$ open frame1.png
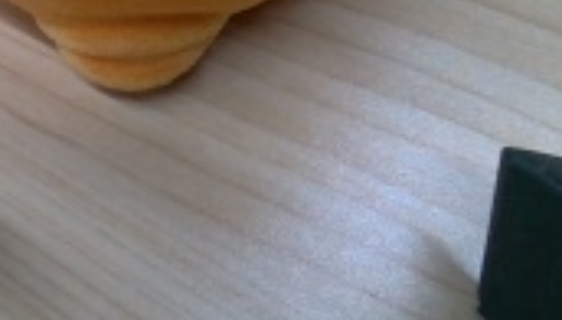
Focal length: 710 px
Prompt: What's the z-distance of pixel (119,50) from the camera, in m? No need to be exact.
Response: 0.10 m

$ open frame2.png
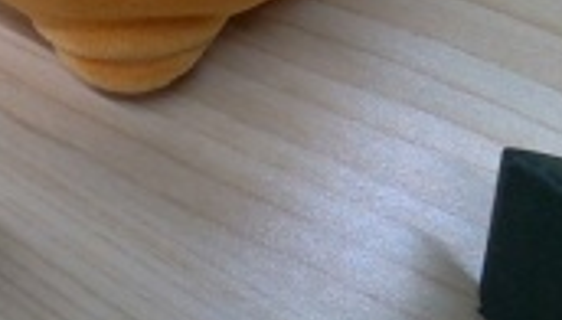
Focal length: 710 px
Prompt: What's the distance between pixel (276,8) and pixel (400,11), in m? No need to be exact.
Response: 0.02 m

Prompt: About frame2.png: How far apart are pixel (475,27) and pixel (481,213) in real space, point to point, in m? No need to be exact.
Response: 0.04 m

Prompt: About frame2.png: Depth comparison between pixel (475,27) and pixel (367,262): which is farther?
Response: pixel (475,27)

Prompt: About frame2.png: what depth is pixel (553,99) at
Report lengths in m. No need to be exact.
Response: 0.13 m

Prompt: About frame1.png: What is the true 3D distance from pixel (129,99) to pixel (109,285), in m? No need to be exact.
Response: 0.03 m

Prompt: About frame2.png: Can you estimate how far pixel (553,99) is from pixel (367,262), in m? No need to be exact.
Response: 0.05 m

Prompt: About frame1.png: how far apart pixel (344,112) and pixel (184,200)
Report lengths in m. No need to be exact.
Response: 0.03 m

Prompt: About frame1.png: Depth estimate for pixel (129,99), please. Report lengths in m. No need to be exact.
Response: 0.12 m

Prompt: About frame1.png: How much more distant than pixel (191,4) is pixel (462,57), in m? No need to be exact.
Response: 0.04 m

